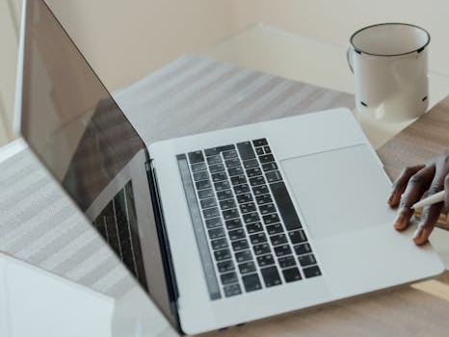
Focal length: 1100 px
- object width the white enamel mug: 9 cm
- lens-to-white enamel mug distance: 132 cm
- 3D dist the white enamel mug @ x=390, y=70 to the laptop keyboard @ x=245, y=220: 28 cm
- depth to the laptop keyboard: 115 cm
